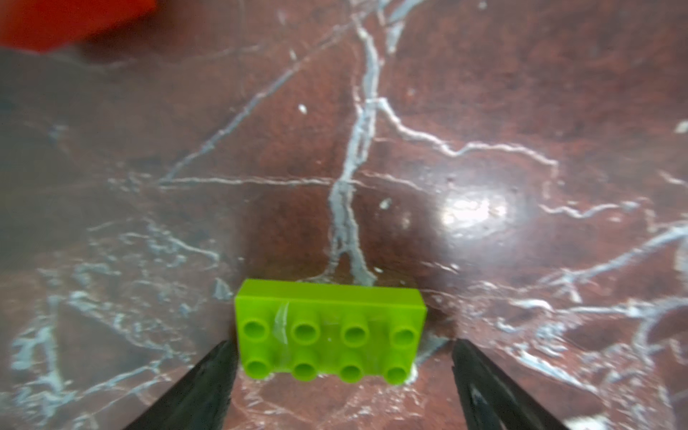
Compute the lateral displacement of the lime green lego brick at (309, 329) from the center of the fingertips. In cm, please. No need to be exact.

left: 1

